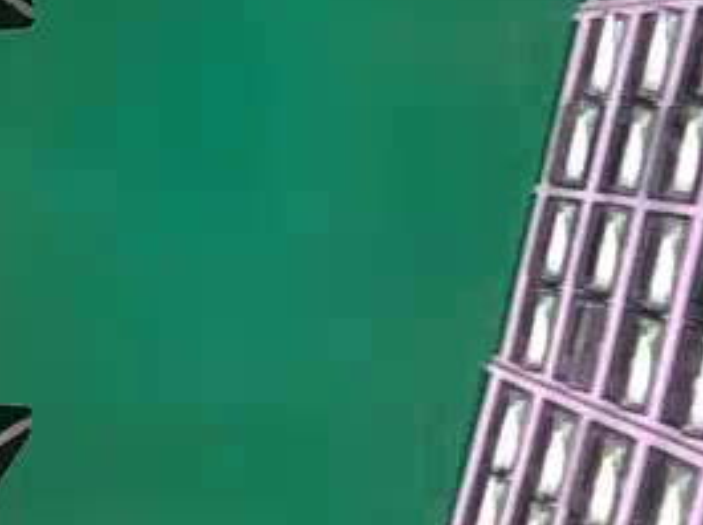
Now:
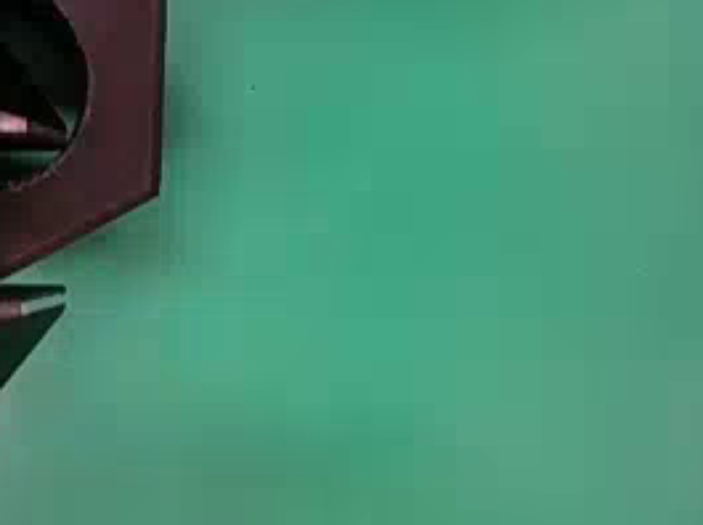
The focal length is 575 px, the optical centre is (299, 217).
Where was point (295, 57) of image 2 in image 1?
[80, 74]
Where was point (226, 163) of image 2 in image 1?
[20, 159]
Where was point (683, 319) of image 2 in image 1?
[401, 279]
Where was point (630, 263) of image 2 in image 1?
[359, 238]
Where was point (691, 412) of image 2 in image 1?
[408, 348]
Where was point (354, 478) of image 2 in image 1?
[137, 409]
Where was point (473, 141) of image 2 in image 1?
[232, 144]
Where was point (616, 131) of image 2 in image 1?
[347, 137]
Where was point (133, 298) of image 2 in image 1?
out of view
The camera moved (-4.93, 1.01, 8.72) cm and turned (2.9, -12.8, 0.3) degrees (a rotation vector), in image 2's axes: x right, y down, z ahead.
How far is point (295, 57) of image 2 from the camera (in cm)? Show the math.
Same point in image 1: (80, 74)
Lens distortion: small
Corrected for the turn = (80, 74) rotated by (-2.9, 12.8, -0.3) degrees = (219, 112)
Disparity in x = 219 - 295 = -76 px
Pixels from centre = 219 - 299 = -80 px
Depth = (focal length × move right - pixels from centre × move ahead) / disparity = (575 × (-4.93) - (-80) × 8.72) / (-76) = (-2834.75 - (-697.6)) / (-76) = -2137.15 / (-76) = 28.1 cm
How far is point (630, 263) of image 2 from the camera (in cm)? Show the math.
Same point in image 1: (359, 238)
Lens distortion: small
Corrected for the turn = (359, 238) rotated by (-2.9, 12.8, -0.3) degrees = (495, 268)
Disparity in x = 495 - 630 = -135 px
Pixels from centre = 495 - 299 = 196 px
Depth = (focal length × move right - pixels from centre × move ahead) / disparity = (575 × (-4.93) - 196 × 8.72) / (-135) = (-2834.75 - 1709.12) / (-135) = -4543.87 / (-135) = 33.7 cm
